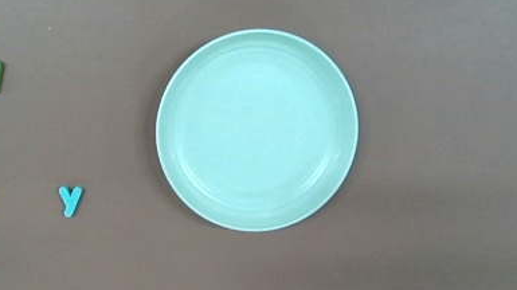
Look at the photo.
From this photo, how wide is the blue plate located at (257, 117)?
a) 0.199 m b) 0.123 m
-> a
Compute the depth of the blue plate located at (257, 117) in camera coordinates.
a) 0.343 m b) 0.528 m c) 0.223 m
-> b
